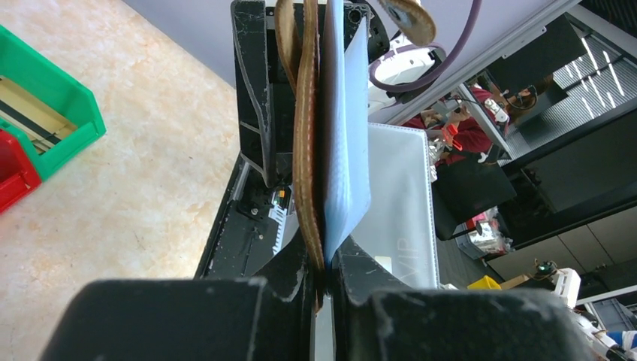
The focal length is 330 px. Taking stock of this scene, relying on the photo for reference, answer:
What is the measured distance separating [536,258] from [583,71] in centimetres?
264.5

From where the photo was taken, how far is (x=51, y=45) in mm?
517

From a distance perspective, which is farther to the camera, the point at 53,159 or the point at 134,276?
the point at 134,276

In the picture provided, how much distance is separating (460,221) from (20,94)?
2934 mm

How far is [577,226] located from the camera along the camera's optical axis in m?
3.79

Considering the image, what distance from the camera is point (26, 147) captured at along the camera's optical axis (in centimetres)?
36.0

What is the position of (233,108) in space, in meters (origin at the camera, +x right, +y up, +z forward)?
(-0.218, 0.172, 0.779)

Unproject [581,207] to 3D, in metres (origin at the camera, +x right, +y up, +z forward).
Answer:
(3.106, -0.322, 3.873)

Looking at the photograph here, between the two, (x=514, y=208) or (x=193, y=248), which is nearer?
(x=193, y=248)

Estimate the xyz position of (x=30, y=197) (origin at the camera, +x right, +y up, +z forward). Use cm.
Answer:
(-36.4, -2.1, 39.8)

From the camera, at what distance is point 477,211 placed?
2.79m

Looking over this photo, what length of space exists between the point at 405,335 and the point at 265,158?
0.15m

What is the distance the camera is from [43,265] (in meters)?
0.38

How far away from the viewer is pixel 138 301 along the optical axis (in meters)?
0.03

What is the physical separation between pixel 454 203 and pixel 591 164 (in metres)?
2.49

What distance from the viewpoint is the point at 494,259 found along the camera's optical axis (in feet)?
14.08

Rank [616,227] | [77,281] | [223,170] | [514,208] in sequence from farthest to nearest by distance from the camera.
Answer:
[514,208] > [616,227] > [223,170] > [77,281]

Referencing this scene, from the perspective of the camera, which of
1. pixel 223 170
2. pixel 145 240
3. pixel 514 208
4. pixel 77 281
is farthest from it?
pixel 514 208

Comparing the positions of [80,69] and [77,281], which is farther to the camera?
[80,69]

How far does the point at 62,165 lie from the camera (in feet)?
1.37

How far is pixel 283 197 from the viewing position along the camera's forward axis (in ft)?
2.44

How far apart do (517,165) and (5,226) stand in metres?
5.24

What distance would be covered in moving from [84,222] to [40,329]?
13.2 cm
